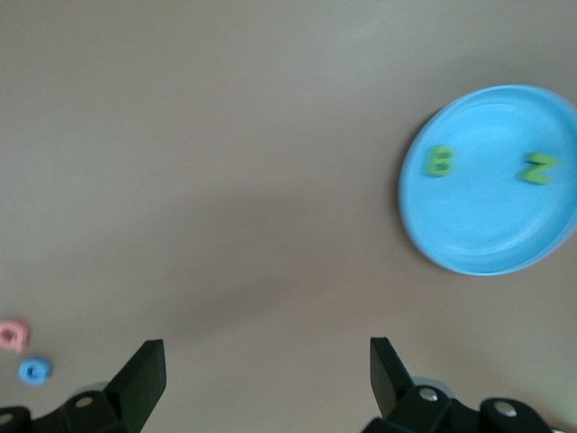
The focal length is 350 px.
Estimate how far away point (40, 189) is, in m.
0.367
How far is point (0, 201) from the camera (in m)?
0.369
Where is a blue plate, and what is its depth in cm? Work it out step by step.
Location: (488, 187)
Edges: (488, 88), (488, 274)
Size in pixels = 274 - 88 = 186 px
Real size ~ 19.4 cm
Depth = focal length * real size / size in pixels = 350 * 19.4 / 186 = 36.5 cm
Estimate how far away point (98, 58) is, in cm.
33.9
